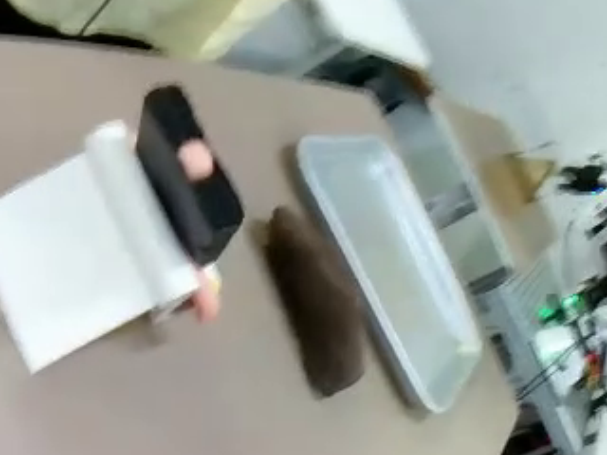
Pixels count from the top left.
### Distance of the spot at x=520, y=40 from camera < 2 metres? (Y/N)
N

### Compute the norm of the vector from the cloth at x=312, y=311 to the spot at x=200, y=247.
about 0.266 metres

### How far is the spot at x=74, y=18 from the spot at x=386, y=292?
about 0.491 metres

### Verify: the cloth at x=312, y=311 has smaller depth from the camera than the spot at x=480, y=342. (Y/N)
Y

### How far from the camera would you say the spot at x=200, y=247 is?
about 0.372 metres

